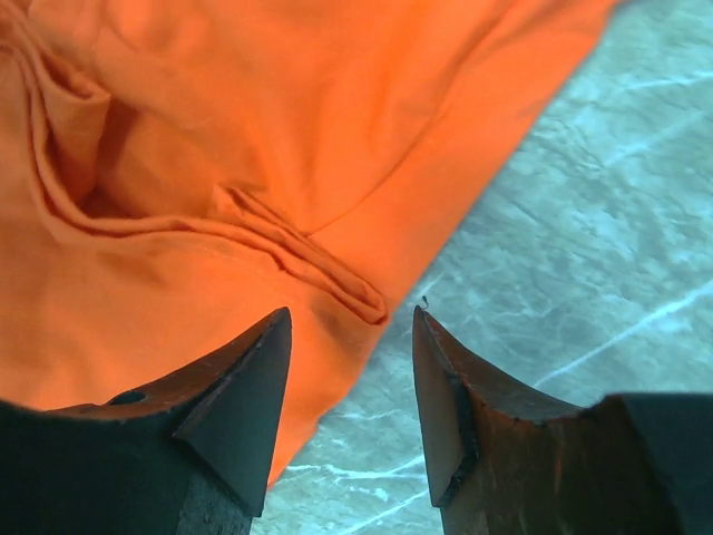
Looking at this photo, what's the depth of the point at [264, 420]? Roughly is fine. 11 cm
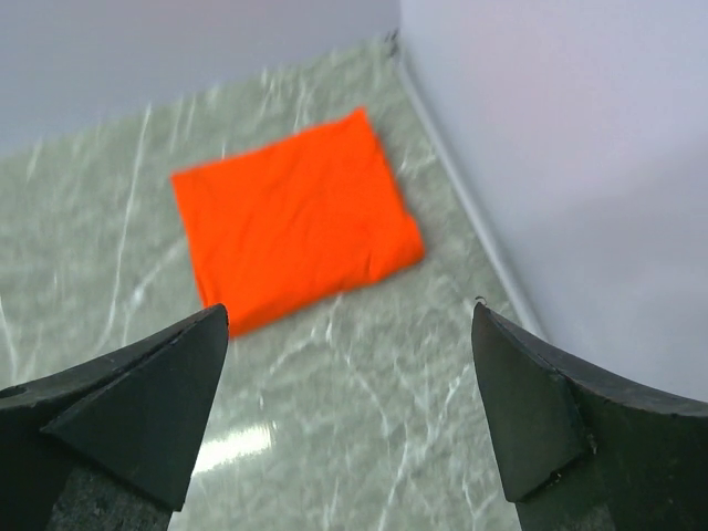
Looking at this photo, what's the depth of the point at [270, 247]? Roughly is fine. 45 cm
